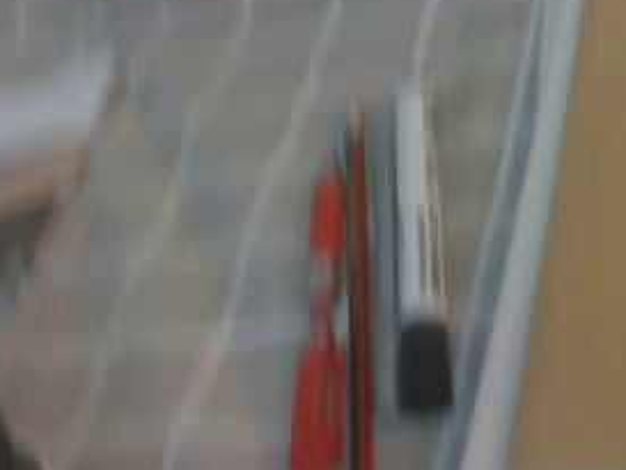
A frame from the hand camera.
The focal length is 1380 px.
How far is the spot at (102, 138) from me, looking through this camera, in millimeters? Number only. 583
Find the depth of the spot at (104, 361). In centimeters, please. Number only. 48.9
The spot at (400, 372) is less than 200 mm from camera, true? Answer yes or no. no
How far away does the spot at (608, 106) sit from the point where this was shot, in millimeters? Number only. 407
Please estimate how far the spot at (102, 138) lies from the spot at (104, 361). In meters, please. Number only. 0.127
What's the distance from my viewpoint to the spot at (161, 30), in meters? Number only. 0.616
